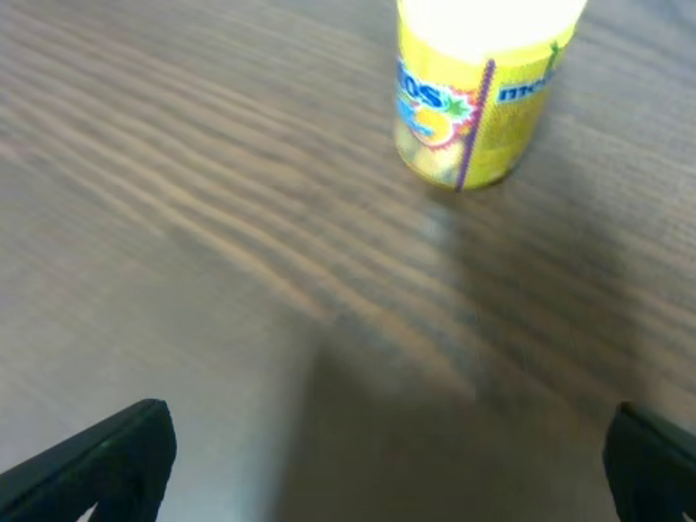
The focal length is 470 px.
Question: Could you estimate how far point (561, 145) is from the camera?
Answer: 210 mm

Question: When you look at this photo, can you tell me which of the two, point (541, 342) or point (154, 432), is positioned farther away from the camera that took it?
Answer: point (541, 342)

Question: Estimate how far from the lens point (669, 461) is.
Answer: 71 mm

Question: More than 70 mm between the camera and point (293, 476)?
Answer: yes

